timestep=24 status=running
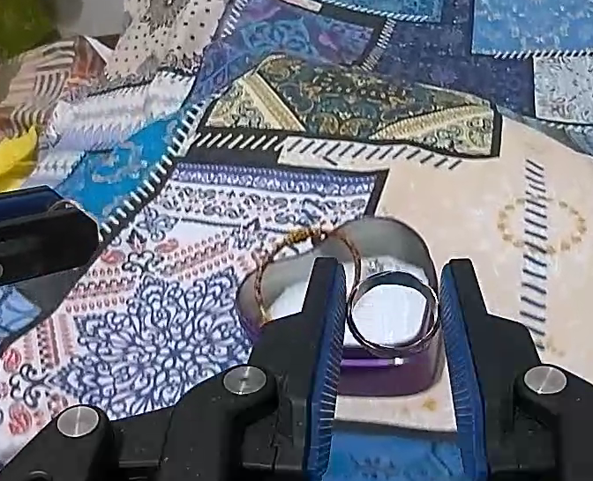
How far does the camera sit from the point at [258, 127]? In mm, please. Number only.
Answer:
427
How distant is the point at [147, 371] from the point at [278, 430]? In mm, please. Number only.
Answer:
228
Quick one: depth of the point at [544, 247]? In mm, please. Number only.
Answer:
283
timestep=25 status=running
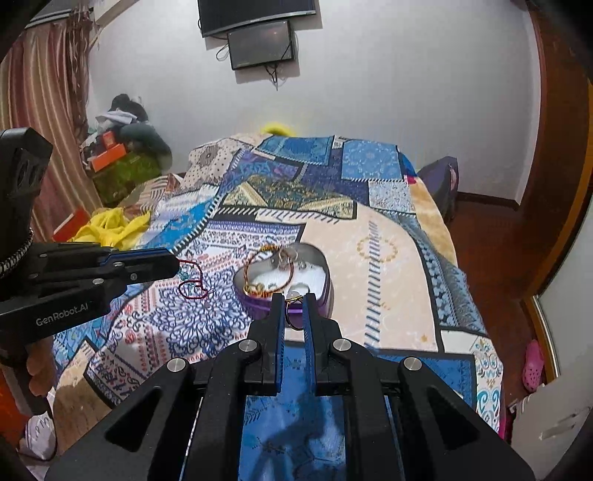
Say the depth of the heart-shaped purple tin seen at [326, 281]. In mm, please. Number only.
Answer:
205
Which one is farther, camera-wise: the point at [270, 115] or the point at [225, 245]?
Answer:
point at [270, 115]
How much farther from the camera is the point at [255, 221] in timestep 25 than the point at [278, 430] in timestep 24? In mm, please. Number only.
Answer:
286
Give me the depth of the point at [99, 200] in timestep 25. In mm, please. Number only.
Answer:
1398
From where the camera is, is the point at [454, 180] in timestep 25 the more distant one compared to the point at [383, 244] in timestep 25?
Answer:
yes
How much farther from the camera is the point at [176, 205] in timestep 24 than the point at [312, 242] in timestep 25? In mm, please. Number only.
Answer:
92
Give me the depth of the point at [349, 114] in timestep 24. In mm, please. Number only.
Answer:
420
